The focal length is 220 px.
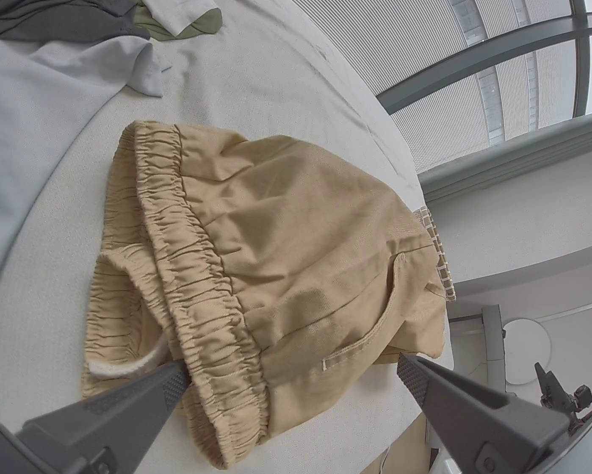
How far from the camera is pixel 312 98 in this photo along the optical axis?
14.92 inches

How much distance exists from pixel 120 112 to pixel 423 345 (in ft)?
1.245

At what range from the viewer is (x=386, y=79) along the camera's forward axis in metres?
1.138

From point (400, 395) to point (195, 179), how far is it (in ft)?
1.489

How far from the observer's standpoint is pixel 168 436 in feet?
0.294

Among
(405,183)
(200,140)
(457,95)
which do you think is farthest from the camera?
(457,95)

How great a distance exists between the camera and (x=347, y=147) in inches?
16.81

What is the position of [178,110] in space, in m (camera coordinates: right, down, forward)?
(-0.107, -0.119, 0.173)

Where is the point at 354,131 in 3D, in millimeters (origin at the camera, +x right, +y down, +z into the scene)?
(141, -255, 497)

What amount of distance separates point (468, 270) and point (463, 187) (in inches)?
27.16

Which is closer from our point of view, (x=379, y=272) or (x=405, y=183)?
(x=379, y=272)

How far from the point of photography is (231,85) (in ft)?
0.754

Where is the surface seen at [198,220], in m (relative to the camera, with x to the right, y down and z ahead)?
(-0.055, -0.010, 0.118)

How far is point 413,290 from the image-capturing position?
0.631 ft

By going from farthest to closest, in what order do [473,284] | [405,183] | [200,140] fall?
1. [473,284]
2. [405,183]
3. [200,140]

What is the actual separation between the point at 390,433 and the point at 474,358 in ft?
7.606

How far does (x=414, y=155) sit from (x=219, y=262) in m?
1.838

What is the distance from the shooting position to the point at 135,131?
10.1cm

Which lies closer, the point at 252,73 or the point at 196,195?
the point at 196,195

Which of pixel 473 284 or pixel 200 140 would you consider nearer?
pixel 200 140

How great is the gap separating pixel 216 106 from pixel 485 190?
2.197 m

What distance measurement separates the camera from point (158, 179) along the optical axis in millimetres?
114

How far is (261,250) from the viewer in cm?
11.4
